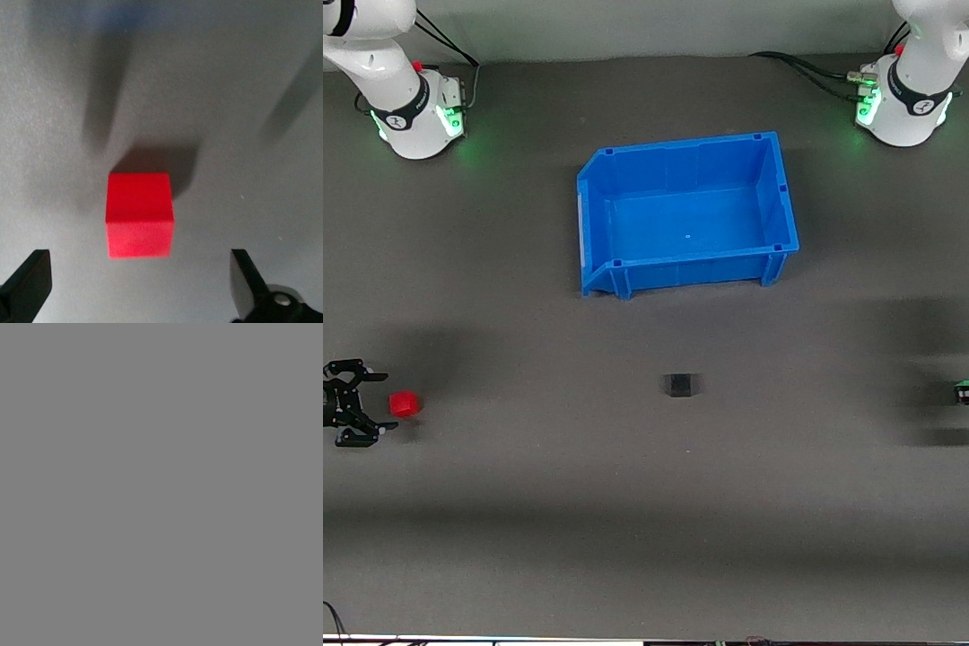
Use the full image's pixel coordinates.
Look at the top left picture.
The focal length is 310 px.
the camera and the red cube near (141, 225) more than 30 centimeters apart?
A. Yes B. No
B.
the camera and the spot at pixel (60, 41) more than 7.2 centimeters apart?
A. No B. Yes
B.
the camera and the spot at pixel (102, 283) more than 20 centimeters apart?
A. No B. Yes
B.
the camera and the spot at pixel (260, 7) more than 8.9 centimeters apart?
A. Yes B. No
A.
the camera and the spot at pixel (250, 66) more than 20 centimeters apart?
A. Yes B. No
B.
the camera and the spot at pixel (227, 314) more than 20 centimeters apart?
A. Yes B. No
A.
